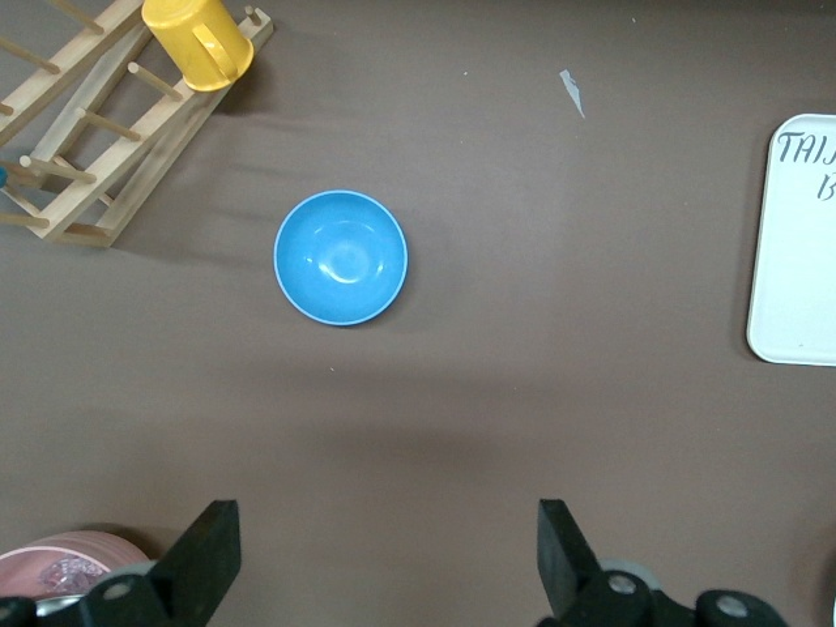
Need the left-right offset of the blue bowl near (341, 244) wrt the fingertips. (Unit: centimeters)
7.7 left
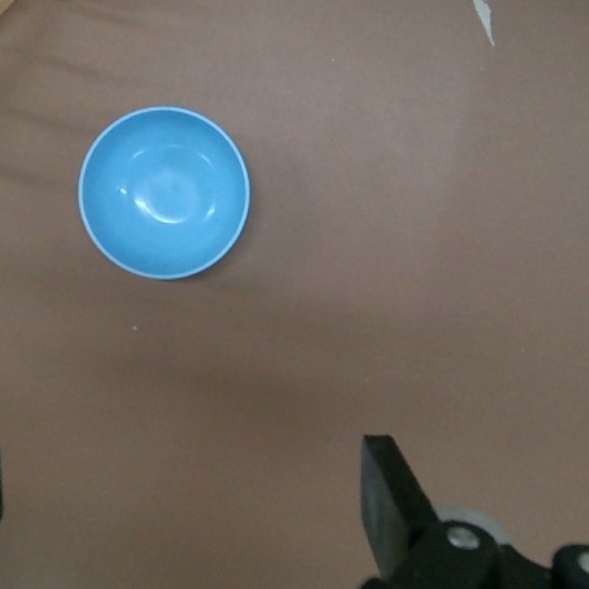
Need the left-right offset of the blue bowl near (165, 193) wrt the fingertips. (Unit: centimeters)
3.8 left
